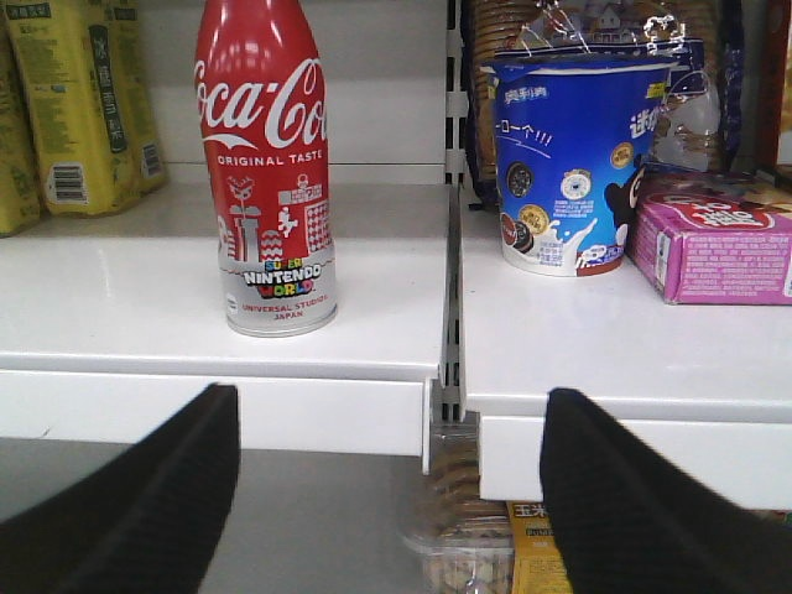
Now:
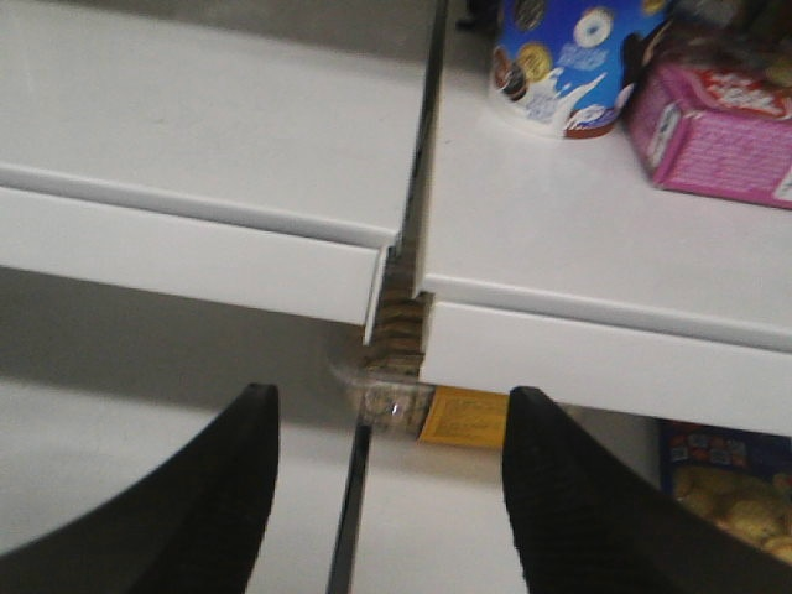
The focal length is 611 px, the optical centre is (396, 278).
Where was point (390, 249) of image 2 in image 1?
[433, 380]
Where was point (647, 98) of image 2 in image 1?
[642, 232]
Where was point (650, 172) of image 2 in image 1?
[661, 292]
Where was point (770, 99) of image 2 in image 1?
[752, 215]
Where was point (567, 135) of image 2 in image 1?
[580, 273]
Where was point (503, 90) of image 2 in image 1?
[514, 246]
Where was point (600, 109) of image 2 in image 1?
[603, 247]
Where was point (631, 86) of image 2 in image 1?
[625, 225]
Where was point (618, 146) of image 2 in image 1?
[629, 276]
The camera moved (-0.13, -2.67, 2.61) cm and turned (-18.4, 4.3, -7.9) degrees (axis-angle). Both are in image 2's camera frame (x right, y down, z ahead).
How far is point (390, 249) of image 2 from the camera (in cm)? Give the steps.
Same point in image 1: (433, 380)
Lens distortion: small
With the camera's turn undone = (433, 380) rotated by (18.4, -4.3, 7.9) degrees = (386, 184)
Disparity in y = 184 - 249 = -65 px
Pixels from centre = 184 - 278 = -94 px
Depth = (focal length · move down - pixels from centre · move ahead) / disparity = (611 · (-2.67) - (-94) · 2.61) / (-65) = (-1631.37 - (-245.34)) / (-65) = -1386.03 / (-65) = 21.3 cm
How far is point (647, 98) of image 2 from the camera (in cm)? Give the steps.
Same point in image 1: (642, 232)
Lens distortion: small
With the camera's turn undone = (642, 232) rotated by (18.4, -4.3, 7.9) degrees = (623, 61)
Disparity in y = 61 - 98 = -37 px
Pixels from centre = 61 - 278 = -217 px
Depth = (focal length · move down - pixels from centre · move ahead) / disparity = (611 · (-2.67) - (-217) · 2.61) / (-37) = (-1631.37 - (-566.37)) / (-37) = -1065 / (-37) = 28.8 cm
